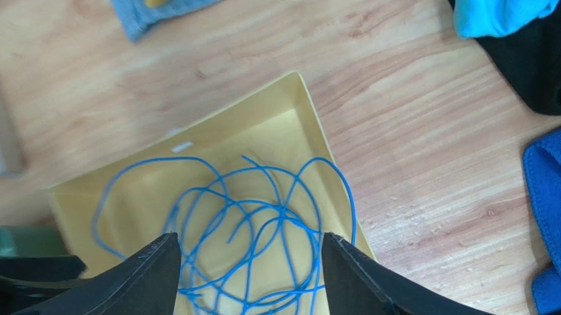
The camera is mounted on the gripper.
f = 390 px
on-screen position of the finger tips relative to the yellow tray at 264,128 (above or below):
below
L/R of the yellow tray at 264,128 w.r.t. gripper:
right
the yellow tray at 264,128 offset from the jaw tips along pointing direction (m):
0.149
